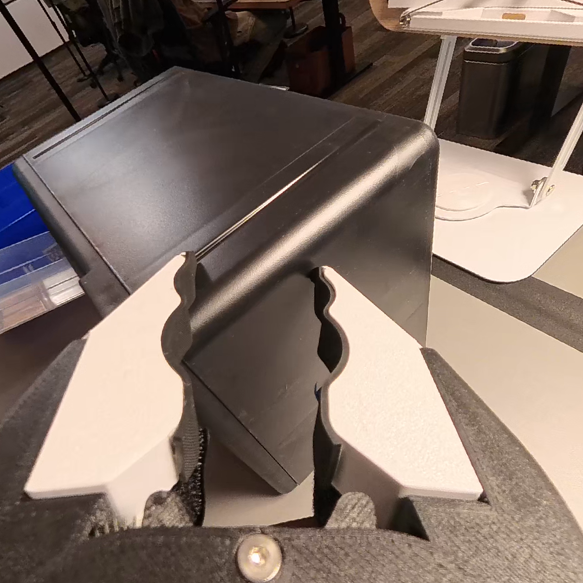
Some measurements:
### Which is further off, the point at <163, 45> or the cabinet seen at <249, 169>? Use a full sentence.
Ranking the point at <163, 45> and the cabinet seen at <249, 169> by depth, the farther comes out as the point at <163, 45>.

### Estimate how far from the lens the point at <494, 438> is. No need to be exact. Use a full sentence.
Looking through the camera, the point at <494, 438> is about 8 cm away.

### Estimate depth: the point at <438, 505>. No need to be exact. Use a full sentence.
The z-distance from the camera to the point at <438, 505> is 6 cm.

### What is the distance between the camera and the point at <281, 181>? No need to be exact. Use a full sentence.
The picture puts the point at <281, 181> at a depth of 17 cm.

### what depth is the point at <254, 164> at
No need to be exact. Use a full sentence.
Relative to the camera, the point at <254, 164> sits at a depth of 19 cm.

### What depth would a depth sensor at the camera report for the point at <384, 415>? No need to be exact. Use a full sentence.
The distance from the camera to the point at <384, 415> is 8 cm.

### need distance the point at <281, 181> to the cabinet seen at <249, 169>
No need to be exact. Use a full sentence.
A straight line from the point at <281, 181> to the cabinet seen at <249, 169> would be 2 cm long.

